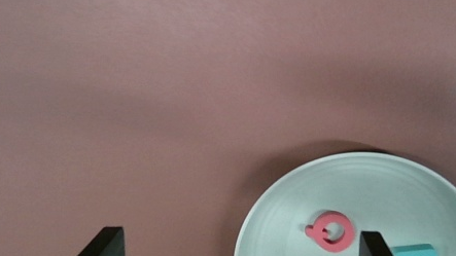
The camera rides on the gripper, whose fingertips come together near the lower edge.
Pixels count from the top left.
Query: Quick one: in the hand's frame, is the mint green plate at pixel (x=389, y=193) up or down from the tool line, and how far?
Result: 2.7 cm down
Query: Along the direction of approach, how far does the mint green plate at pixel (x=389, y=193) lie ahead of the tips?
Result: 15.5 cm
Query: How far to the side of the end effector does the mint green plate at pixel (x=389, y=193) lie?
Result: 10.8 cm right
